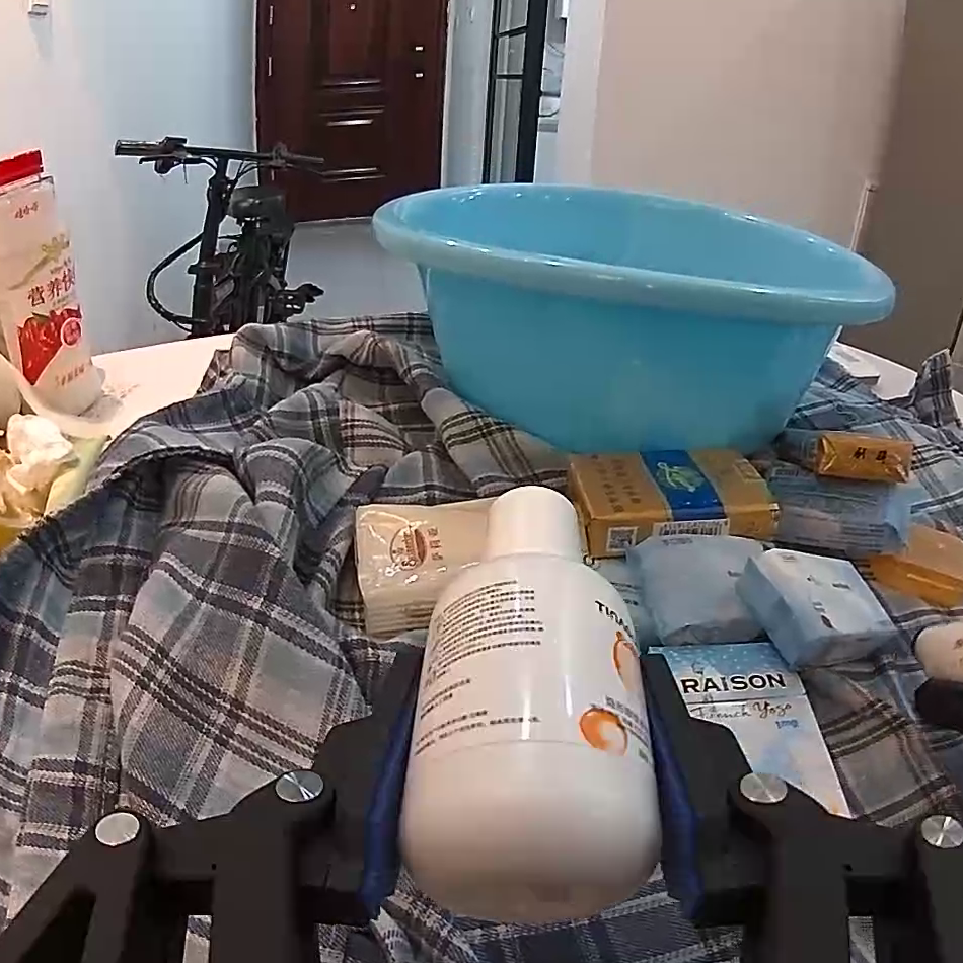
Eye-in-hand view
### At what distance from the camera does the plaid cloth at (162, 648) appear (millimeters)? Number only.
172

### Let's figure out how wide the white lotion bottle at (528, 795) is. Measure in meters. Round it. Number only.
0.04

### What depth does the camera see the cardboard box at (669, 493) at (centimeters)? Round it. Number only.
26

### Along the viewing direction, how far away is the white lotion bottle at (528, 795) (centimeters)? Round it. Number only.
7

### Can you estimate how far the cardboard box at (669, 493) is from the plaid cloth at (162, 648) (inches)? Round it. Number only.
8

